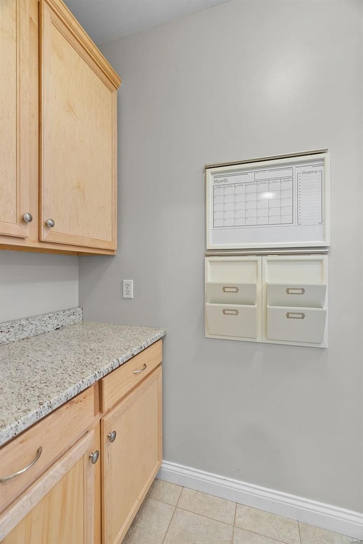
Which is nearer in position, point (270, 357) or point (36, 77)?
point (36, 77)

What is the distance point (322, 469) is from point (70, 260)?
5.71ft

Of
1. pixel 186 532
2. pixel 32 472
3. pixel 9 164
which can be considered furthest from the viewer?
pixel 186 532

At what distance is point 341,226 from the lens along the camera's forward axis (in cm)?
122

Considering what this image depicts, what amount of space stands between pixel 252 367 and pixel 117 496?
801mm

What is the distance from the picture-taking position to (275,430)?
133 centimetres

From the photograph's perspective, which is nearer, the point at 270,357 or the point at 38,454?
the point at 38,454

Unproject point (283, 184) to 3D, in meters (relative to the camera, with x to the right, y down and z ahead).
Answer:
(0.49, -0.42, 1.29)

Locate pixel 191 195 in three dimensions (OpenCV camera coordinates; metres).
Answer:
(0.05, -0.42, 1.46)

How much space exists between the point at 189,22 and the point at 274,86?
0.63 m

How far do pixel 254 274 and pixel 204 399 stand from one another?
740 millimetres

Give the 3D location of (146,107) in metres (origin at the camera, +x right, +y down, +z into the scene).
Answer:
(-0.20, -0.95, 1.54)

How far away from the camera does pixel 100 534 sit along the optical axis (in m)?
0.97

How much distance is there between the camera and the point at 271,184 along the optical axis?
131 centimetres

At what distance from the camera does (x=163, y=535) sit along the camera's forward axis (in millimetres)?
1213

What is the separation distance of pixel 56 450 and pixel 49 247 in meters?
0.74

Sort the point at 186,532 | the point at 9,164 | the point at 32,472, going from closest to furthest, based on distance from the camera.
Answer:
the point at 32,472 < the point at 9,164 < the point at 186,532

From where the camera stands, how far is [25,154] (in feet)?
3.22

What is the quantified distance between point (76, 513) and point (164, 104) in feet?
6.10

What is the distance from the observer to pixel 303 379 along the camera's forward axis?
129cm

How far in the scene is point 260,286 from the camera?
1316mm

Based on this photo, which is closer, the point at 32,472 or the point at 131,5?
the point at 32,472

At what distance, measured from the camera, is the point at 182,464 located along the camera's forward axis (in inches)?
59.4
